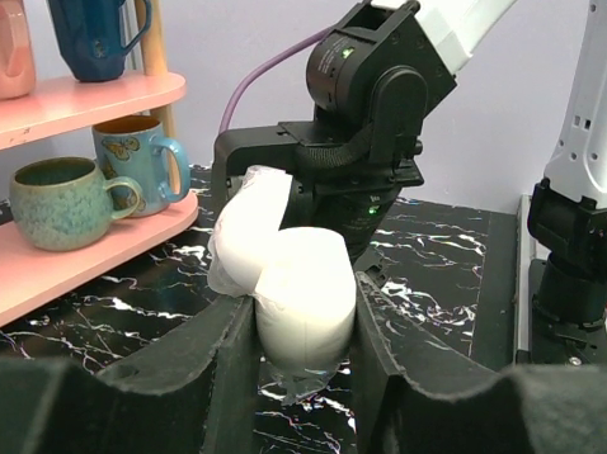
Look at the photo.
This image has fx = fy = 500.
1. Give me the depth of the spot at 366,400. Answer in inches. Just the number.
3.6
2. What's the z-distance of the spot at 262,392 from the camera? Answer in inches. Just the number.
16.8
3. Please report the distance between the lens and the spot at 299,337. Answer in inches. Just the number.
4.3
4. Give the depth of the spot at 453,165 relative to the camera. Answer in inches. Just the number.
31.1
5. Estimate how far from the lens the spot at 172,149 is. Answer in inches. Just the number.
23.6
